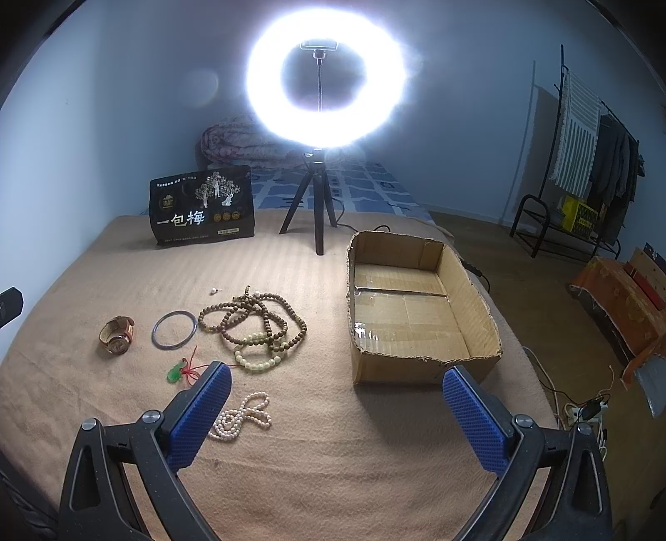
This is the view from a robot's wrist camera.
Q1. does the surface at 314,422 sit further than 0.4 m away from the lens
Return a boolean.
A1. False

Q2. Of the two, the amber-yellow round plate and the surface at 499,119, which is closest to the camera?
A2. This photo doesn't show any amber-yellow round plate.

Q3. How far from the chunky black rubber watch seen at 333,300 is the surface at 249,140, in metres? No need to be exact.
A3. I don't see the chunky black rubber watch anywhere in the frame.

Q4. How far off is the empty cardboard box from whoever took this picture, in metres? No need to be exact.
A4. 0.37 m

